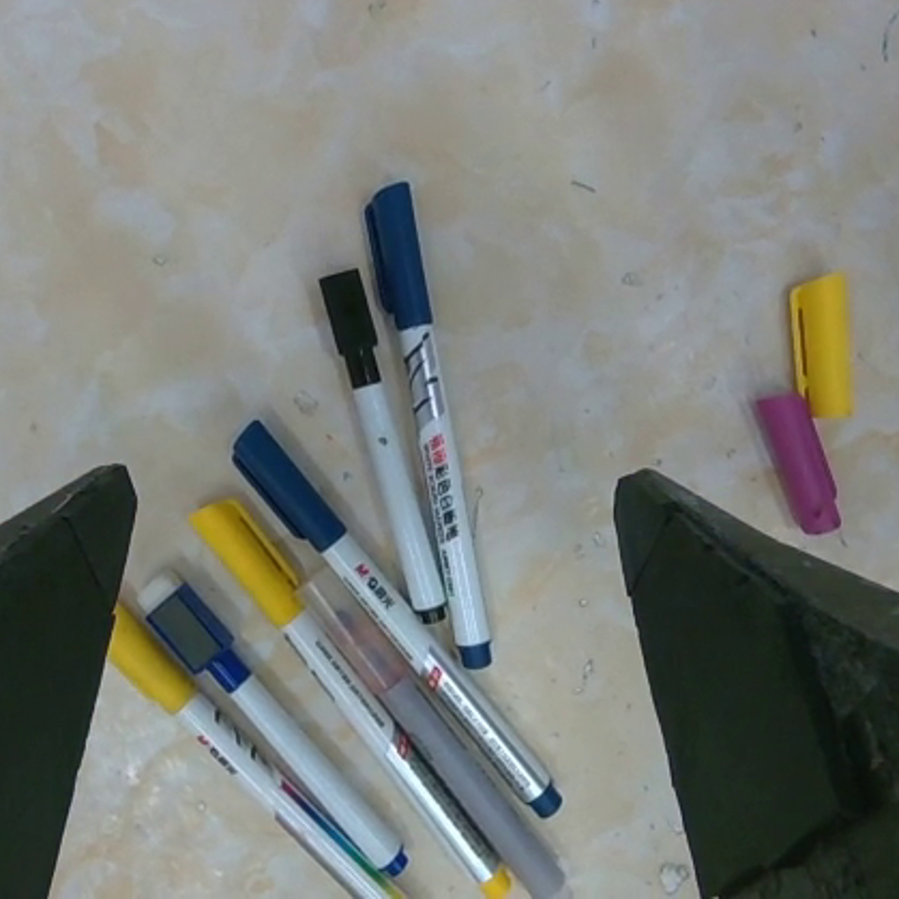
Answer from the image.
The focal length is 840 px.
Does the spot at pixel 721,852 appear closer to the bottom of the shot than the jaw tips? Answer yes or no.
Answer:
Yes.
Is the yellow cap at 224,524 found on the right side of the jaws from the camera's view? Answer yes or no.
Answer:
No.
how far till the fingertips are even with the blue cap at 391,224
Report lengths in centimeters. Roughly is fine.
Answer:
~11 cm.
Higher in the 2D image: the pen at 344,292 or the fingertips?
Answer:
The pen at 344,292.
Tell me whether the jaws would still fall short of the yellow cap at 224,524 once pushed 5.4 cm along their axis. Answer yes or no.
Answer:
No.
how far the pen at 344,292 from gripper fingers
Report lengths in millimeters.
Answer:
~101 mm.
